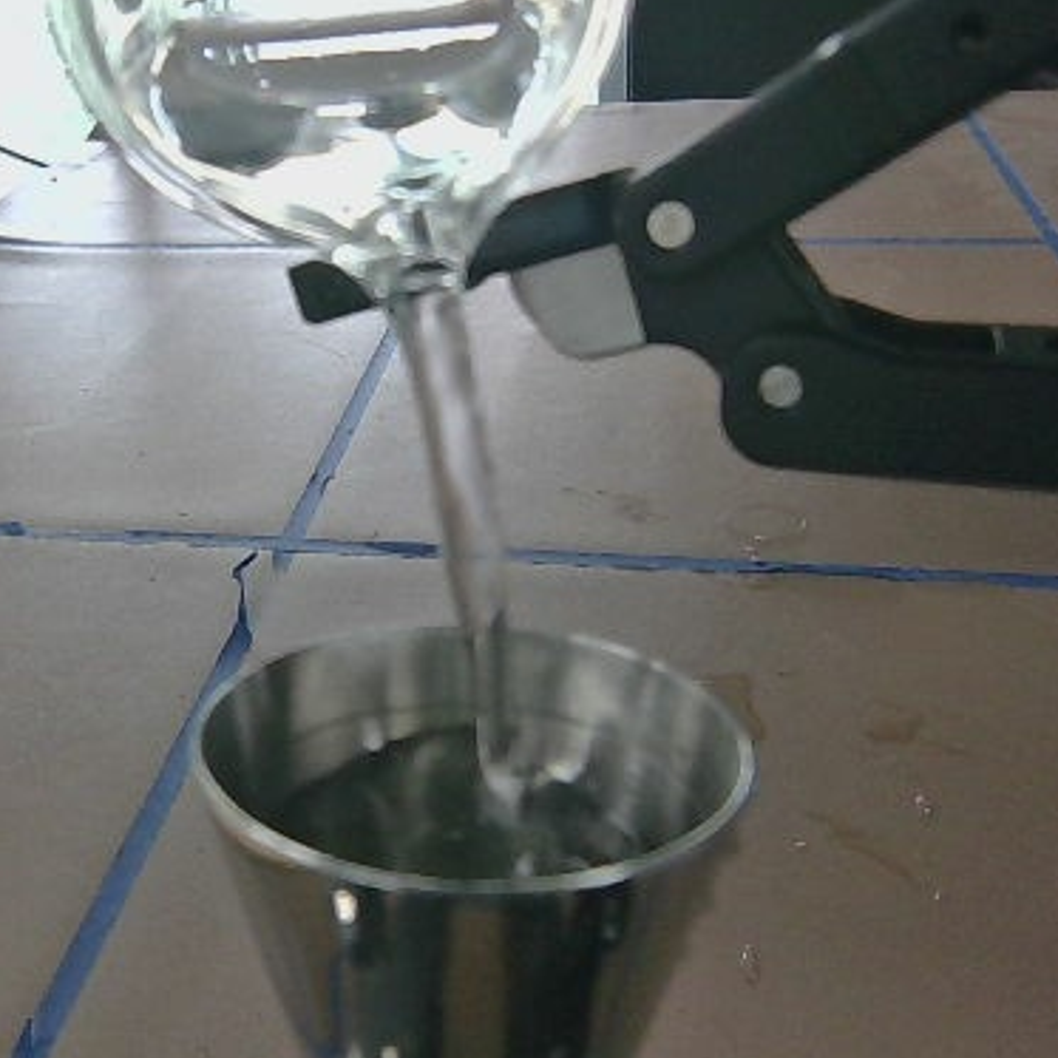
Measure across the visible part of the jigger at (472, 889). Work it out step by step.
Real span ≈ 5.7 cm
Edges: (239, 889), (704, 889)
Span in the image = 704 - 239 = 465 px
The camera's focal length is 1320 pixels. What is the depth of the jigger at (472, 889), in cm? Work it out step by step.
Distance = focal length · real span / span in the image = 1320 · 5.7 / 465 = 16.2 cm
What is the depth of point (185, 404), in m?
0.730
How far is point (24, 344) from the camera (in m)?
0.831
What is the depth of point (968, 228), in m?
0.876
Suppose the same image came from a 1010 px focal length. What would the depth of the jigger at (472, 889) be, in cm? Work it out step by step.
Distance = focal length · real span / span in the image = 1010 · 5.7 / 465 = 12.4 cm
